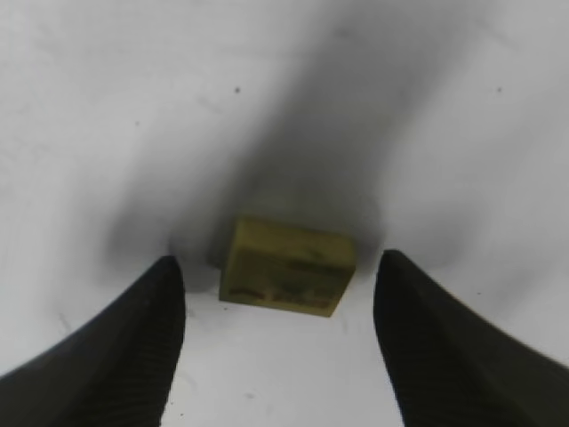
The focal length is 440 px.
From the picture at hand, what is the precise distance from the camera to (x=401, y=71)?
9.8 cm

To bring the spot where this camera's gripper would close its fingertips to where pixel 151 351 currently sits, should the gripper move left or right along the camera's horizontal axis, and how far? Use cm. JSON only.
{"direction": "left", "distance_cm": 2.7}

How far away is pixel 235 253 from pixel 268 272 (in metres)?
0.01

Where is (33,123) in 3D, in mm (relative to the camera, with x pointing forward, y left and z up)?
(98, 56, 16)

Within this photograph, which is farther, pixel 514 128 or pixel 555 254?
pixel 555 254

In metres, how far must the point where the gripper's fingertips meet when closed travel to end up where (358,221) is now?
0.03

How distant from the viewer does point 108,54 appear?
0.09 metres

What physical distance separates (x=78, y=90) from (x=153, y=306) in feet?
0.16

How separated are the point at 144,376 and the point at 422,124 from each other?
0.274 ft

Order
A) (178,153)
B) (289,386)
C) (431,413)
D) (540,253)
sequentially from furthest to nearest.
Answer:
1. (289,386)
2. (540,253)
3. (178,153)
4. (431,413)

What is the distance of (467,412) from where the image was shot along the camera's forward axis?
0.227 ft

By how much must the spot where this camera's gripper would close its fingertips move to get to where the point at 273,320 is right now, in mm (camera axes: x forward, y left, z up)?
(21, 3, -15)

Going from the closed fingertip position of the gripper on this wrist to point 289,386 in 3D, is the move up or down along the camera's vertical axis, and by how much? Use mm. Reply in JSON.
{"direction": "down", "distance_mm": 45}

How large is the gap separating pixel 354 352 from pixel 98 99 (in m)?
0.12

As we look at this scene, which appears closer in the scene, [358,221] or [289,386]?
[358,221]

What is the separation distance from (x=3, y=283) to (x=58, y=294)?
15 mm

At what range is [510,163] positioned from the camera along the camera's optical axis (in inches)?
4.49

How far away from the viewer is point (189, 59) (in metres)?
0.09

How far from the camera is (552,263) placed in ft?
0.45

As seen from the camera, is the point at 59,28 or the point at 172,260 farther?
the point at 172,260

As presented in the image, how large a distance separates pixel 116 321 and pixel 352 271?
0.198 feet

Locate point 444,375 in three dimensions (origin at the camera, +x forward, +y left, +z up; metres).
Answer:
(0.079, -0.028, -0.032)

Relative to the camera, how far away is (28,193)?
4.27 inches

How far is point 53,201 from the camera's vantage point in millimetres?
110

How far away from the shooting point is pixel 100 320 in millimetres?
85

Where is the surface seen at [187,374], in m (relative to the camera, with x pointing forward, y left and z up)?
(0.155, 0.035, -0.063)

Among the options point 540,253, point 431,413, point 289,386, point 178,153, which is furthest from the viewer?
point 289,386
